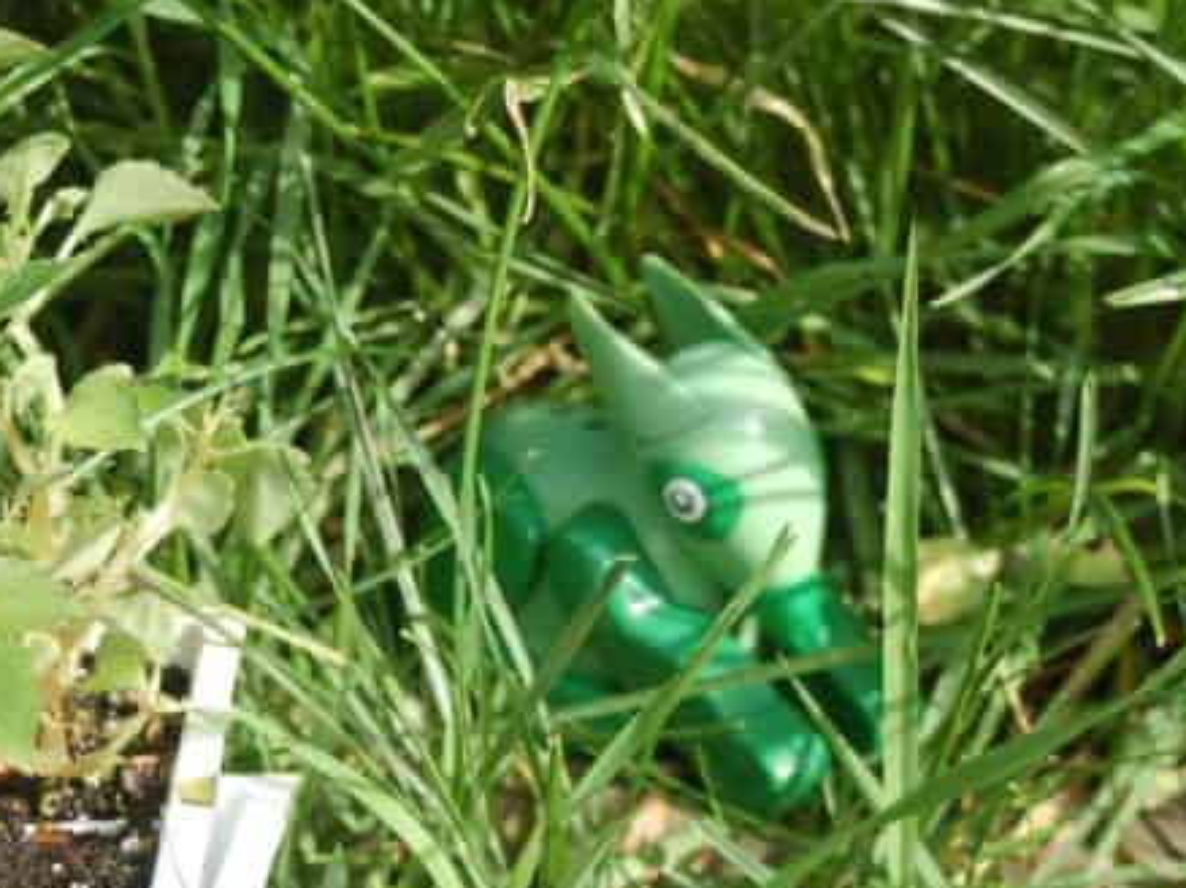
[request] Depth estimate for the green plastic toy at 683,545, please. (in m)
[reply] About 0.655 meters
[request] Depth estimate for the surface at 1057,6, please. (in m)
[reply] About 0.682 meters
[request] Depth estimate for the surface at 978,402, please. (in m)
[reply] About 0.686 meters
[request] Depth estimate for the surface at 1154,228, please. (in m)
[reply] About 0.689 meters
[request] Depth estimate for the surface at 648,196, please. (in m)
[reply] About 0.705 meters
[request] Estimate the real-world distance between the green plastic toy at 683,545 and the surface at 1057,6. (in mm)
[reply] About 92 millimeters
